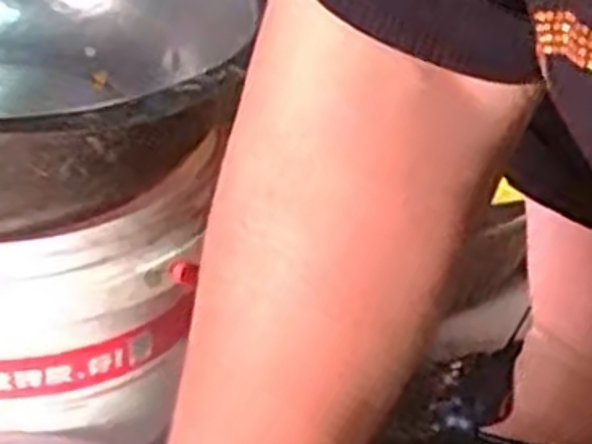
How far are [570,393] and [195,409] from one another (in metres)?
0.332

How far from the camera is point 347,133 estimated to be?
11.33 inches

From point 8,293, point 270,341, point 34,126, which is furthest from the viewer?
point 8,293

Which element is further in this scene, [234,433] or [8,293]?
[8,293]

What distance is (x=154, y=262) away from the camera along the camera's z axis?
479 mm

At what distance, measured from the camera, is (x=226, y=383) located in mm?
311

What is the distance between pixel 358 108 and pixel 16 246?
21.6 centimetres

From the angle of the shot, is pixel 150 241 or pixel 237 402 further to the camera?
pixel 150 241

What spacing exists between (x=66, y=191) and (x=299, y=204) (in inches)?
6.69

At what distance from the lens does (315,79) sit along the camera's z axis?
0.950 feet

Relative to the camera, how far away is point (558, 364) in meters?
0.588

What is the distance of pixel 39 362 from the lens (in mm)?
481

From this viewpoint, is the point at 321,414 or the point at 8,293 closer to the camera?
the point at 321,414

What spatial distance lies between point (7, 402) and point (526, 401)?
0.999 ft

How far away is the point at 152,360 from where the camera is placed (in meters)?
0.523

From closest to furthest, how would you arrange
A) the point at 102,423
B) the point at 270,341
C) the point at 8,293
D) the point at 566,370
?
the point at 270,341 < the point at 8,293 < the point at 102,423 < the point at 566,370

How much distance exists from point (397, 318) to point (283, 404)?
1.74 inches

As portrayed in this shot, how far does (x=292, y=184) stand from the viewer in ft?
0.956

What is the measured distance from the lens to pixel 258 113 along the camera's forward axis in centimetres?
30.7

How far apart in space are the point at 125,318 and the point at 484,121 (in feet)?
0.821

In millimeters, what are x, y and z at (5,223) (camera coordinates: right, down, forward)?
(-132, 1, 426)

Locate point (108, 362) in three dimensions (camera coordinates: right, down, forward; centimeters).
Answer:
(-9.9, 7.4, 50.2)

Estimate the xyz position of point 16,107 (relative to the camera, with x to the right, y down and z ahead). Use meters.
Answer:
(-0.178, -0.073, 0.597)
